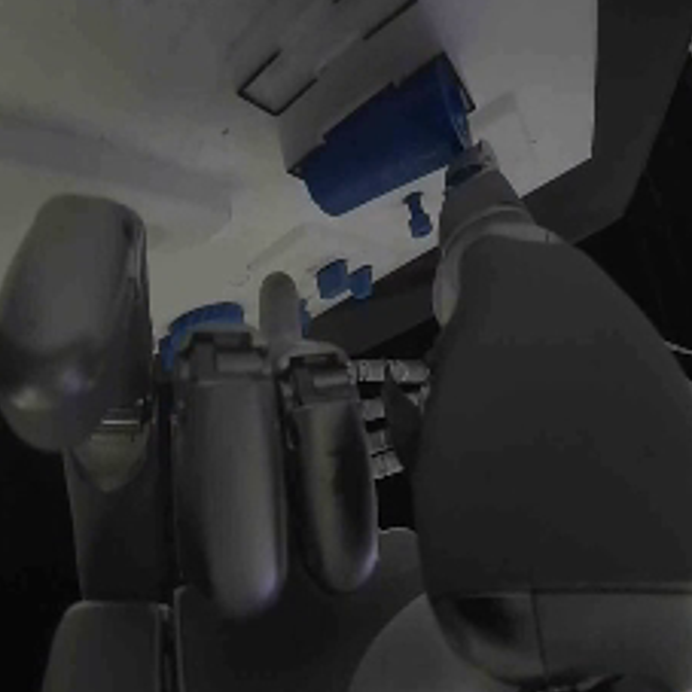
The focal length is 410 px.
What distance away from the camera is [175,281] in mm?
231

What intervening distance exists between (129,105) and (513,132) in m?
0.182

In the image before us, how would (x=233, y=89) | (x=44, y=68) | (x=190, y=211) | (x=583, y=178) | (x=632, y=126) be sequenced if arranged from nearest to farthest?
(x=44, y=68)
(x=233, y=89)
(x=190, y=211)
(x=632, y=126)
(x=583, y=178)

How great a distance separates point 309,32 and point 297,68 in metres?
0.012

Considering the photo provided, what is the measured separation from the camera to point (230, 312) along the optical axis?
0.299 metres

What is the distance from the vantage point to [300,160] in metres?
0.141

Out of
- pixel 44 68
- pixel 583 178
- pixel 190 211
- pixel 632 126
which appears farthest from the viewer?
pixel 583 178

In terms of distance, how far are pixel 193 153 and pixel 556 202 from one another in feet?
1.164

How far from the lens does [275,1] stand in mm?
98

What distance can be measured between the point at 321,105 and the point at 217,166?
0.055 metres

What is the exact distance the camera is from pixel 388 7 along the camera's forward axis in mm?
97

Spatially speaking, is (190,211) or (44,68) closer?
(44,68)

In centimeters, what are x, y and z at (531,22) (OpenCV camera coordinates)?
(7.2, -10.2, 13.0)

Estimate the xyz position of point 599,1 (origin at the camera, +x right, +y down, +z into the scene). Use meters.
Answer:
(0.105, -0.115, 0.125)

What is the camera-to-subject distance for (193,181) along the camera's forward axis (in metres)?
0.154

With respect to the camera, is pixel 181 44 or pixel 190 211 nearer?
pixel 181 44

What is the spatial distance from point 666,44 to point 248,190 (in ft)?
0.802

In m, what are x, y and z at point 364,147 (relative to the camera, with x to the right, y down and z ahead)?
(0.006, -0.052, 0.128)

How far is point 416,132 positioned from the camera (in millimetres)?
120

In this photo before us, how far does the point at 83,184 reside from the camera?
0.114 meters

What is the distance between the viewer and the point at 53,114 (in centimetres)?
10.0

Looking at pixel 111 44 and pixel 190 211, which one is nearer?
pixel 111 44

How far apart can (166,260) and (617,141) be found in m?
0.346
